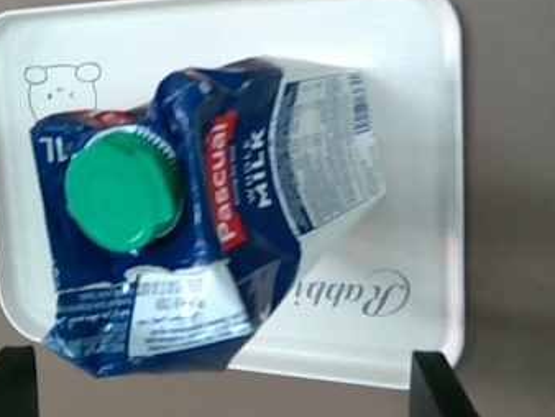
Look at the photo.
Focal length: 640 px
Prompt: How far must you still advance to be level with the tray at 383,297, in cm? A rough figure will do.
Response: about 18 centimeters

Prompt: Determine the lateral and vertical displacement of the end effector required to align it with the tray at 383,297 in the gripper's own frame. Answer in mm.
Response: right 73 millimeters and down 50 millimeters

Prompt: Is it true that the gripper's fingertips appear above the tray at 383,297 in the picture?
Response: no

